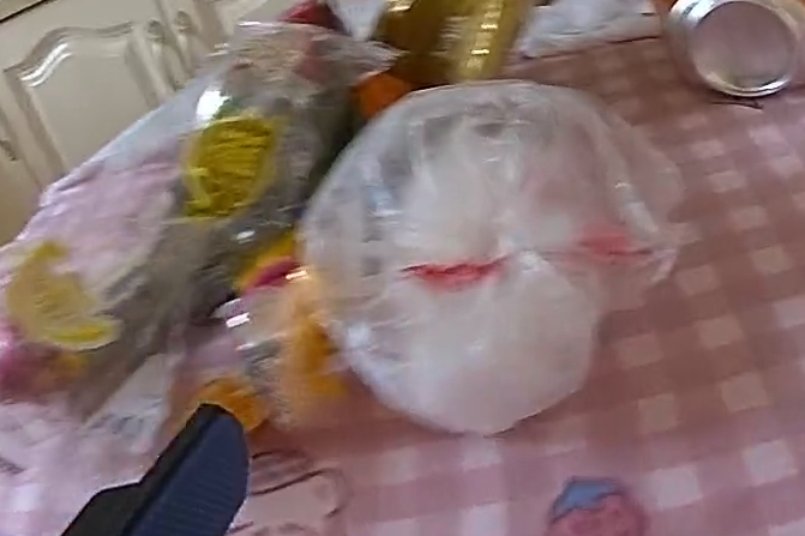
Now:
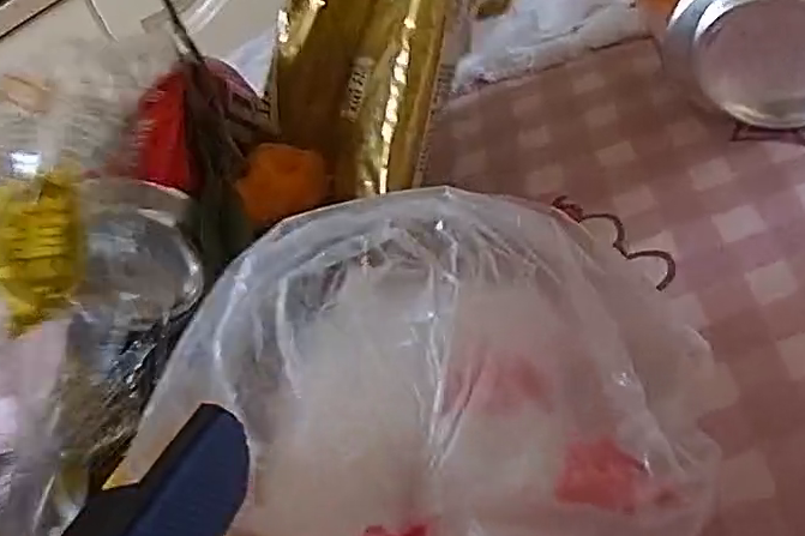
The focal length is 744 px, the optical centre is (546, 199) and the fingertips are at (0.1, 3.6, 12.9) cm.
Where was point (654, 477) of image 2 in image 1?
[639, 240]
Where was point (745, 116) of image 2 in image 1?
[718, 85]
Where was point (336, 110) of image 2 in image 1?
[427, 53]
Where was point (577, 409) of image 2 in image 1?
[595, 202]
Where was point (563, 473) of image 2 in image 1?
[584, 233]
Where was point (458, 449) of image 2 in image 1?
[522, 217]
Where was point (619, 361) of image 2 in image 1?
[623, 178]
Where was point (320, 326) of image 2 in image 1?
[438, 148]
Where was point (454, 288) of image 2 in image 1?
[526, 131]
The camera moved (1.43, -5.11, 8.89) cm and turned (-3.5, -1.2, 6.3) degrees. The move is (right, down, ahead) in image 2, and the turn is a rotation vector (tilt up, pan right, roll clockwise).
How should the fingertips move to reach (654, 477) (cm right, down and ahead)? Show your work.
Same point in image 1: (639, 240)
Lens distortion: large, but it has little effect on this depth
Without the rotation = (639, 240) rotated by (3.5, 1.2, -6.3) degrees = (656, 183)
Disparity in y = 183 - 477 = -294 px
Pixels from centre = 183 - 199 = -16 px
Depth = (focal length * move down - pixels from centre * move ahead) / disparity = (744 * (-5.11) - (-16) * 8.89) / (-294) = (-3801.84 - (-142.24)) / (-294) = -3659.6 / (-294) = 12.4 cm
Right of the camera ≈ 1.9 cm
Down from the camera ≈ 4.9 cm
From the fingertips = (right, down, depth) - fingertips = (1.9, 4.9, 12.4) - (0.1, 3.6, 12.9) = (1.8, 1.3, -0.5) cm
If I closed now, would that point be between the fingertips? maybe
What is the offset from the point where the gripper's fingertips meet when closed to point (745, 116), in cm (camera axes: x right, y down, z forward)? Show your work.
Same point in image 1: (718, 85)
Lens distortion: small
Without the rotation = (718, 85) rotated by (3.5, 1.2, -6.3) degrees = (720, 18)
Disparity in y = 18 - 116 = -98 px
Pixels from centre = 18 - 199 = -181 px
Depth = (focal length * move down - pixels from centre * move ahead) / disparity = (744 * (-5.11) - (-181) * 8.89) / (-98) = (-3801.84 - (-1609.09)) / (-98) = -2192.75 / (-98) = 22.4 cm
Right of the camera ≈ 6.2 cm
Down from the camera ≈ -2.5 cm
From the fingertips = (right, down, depth) - fingertips = (6.2, -2.5, 22.4) - (0.1, 3.6, 12.9) = (6.1, -6.1, 9.5) cm
If I closed now, would that point be between the fingertips? no
